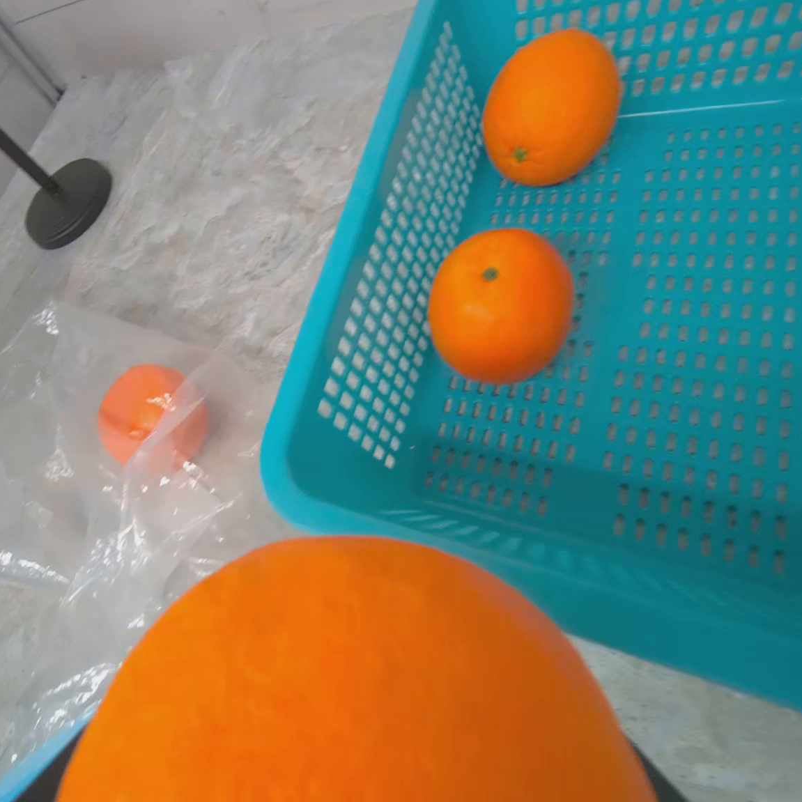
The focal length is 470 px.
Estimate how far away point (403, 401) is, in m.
0.282
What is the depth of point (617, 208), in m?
0.301
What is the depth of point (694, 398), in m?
0.246
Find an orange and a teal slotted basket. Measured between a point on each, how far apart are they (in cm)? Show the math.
Orange: pixel (554, 100), depth ≈ 26.7 cm
Teal slotted basket: pixel (749, 490), depth ≈ 22.3 cm
Gap in the image plane ≈ 21.2 cm
Depth gap = 26.7 − 22.3 = 4.4 cm
Distance = √(gap in the image plane² + depth gap²) = √(21.2² + 4.4²) = 21.7 cm
